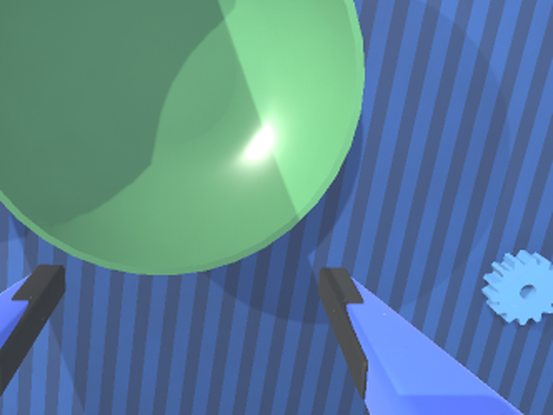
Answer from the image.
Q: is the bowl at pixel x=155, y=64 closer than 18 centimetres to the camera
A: no
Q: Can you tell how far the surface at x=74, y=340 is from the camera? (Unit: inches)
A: roughly 11.0 inches
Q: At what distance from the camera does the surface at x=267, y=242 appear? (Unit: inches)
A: roughly 8.9 inches
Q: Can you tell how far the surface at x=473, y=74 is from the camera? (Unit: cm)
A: roughly 26.2 centimetres
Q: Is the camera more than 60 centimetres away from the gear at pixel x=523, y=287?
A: no
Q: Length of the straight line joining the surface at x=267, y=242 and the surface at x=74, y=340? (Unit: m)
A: roughly 0.127 metres
